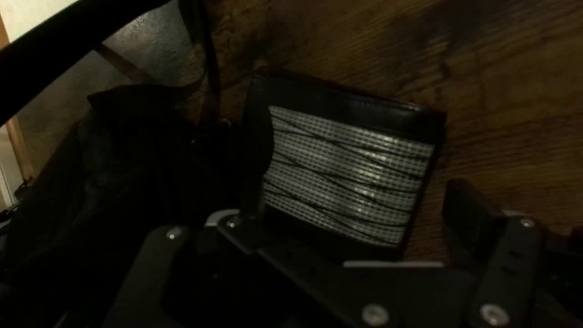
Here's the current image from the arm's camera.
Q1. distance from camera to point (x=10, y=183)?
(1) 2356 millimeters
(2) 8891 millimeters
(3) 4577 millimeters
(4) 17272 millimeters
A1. 1

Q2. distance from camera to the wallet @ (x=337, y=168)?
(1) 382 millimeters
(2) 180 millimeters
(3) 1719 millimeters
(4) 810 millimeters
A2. 2

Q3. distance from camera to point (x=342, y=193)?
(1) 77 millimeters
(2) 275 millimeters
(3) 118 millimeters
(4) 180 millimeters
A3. 4

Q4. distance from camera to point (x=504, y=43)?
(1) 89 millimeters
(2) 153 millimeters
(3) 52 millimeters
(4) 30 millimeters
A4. 2

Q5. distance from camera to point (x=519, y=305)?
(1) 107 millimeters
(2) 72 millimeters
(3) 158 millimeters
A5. 2

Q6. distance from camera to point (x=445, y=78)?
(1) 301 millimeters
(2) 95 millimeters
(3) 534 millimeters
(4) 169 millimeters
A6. 4

